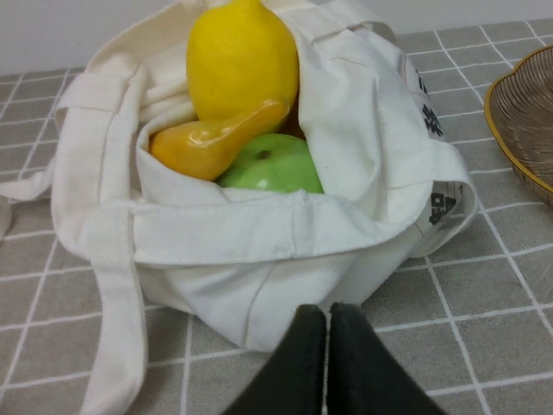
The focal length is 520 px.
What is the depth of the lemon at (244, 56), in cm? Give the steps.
Physical size ≈ 5.9 cm
Edges: (186, 67), (295, 47)
Size in pixels = √((295 − 186)² + (67 − 47)²) = 111 px
Distance = focal length × physical size / size in pixels = 520 × 5.9 / 111 = 27.6 cm
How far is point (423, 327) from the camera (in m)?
0.28
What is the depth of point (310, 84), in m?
0.27
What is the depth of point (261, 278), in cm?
23.4
